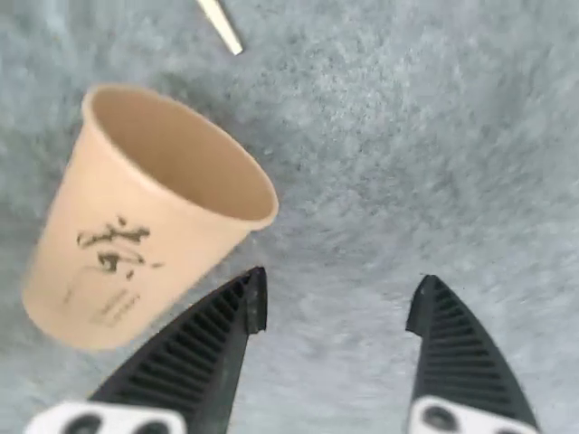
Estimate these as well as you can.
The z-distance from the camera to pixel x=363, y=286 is 22.7 centimeters.
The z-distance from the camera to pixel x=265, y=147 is 18.5 centimeters.
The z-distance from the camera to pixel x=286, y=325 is 23.5 centimeters.
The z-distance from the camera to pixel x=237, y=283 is 12.5 centimeters.
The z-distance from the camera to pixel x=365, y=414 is 28.0 centimeters.
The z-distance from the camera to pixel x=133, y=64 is 16.5 centimeters.
